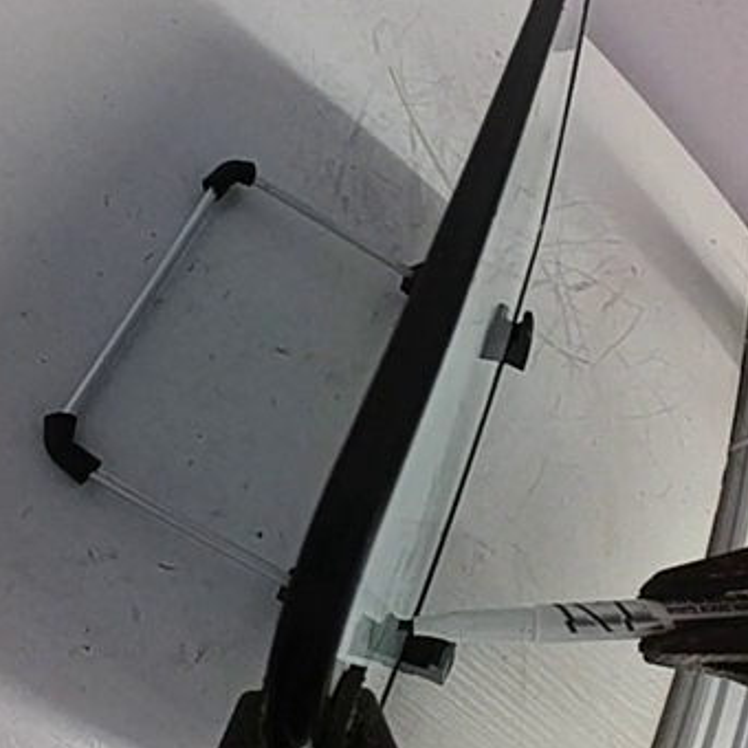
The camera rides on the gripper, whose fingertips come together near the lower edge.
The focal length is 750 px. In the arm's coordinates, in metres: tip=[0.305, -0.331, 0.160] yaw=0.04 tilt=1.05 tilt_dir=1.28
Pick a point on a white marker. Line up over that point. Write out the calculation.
White marker: at (575, 621)
Spot straight below the gripper: (75, 707)
Error right in the picture ≈ 0.092 m
Error up in the picture ≈ 0.020 m
Picture right, in the arm's axes = (cos(yaw), sin(yaw)) = (cos(0.04), sin(0.04)) = (0.999, 0.040)
Picture up, in the arm's axes = (-sin(yaw), cos(yaw)) = (-0.040, 0.999)
Move = error right · picture right + error up · picture up = 0.092 · (0.999, 0.040) + 0.020 · (-0.040, 0.999) = (0.091, 0.024) m
Target = tip + move = (0.305, -0.331) + (0.091, 0.024) = (0.396, -0.307) m
Distance to move = √(0.091² + 0.024²) = 0.094 m
Lined up before moving (within 0.02 m)? 0.094 ≥ 0.02, so no
